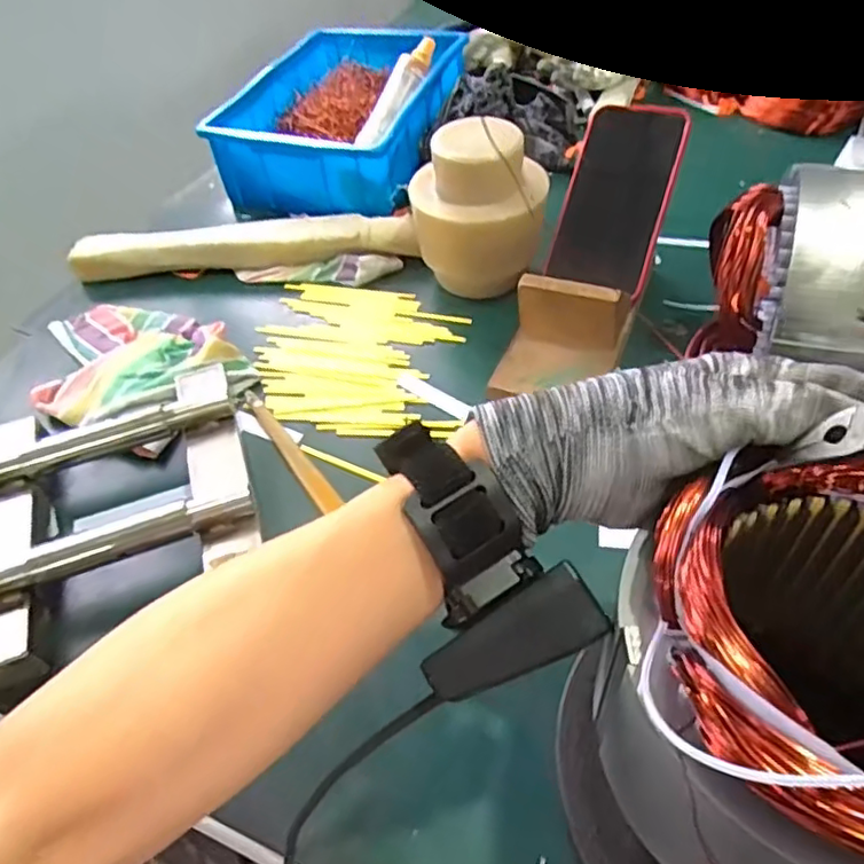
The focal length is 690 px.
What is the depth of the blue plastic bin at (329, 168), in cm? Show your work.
Edges: (196, 126), (435, 126)
Actual size parallel to the image plane ≈ 26.9 cm
Apparent size = 435 - 196 = 239 px
Depth = focal length * actual size / apparent size = 690 * 26.9 / 239 = 77.7 cm
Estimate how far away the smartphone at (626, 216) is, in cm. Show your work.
Edges: (645, 105), (592, 286)
Actual size parallel to the image plane ≈ 15.4 cm
Apparent size = sqrt((645 - 592)^2 + (286 - 105)^2) = 189 px
Depth = focal length * actual size / apparent size = 690 * 15.4 / 189 = 56.2 cm
